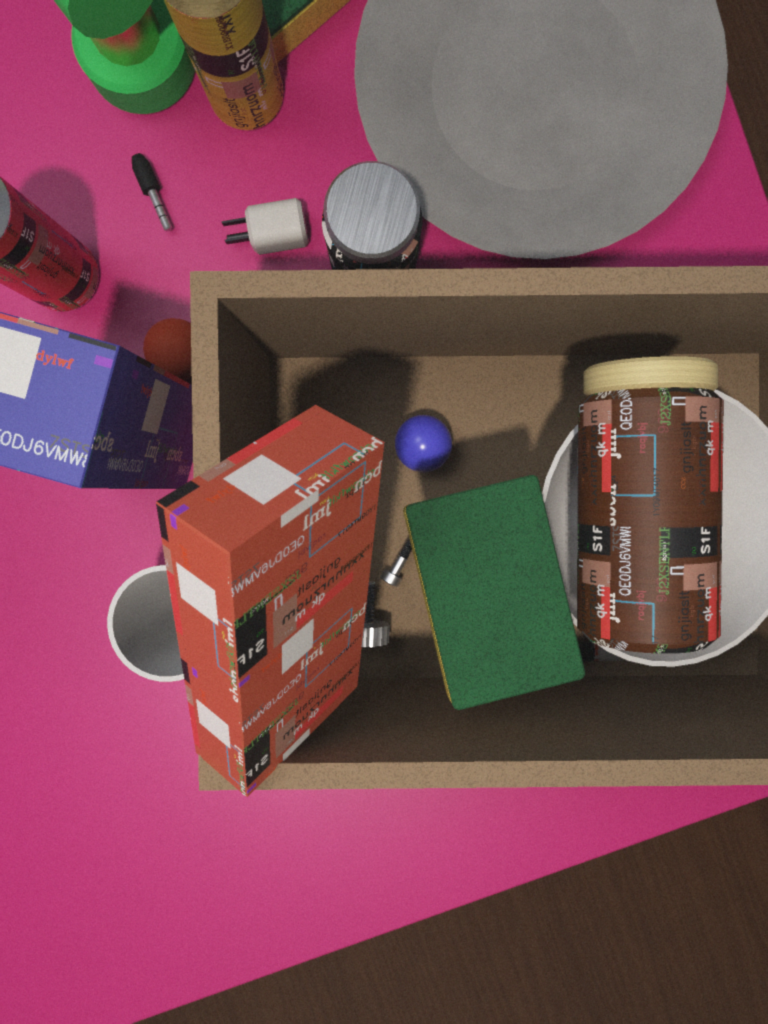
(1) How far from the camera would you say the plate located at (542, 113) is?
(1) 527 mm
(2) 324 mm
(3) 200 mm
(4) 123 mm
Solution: (1) 527 mm
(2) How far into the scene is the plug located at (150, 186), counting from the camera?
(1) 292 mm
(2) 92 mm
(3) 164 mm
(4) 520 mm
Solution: (4) 520 mm
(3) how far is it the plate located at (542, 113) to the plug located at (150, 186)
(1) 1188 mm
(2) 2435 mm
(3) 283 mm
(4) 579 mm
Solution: (3) 283 mm
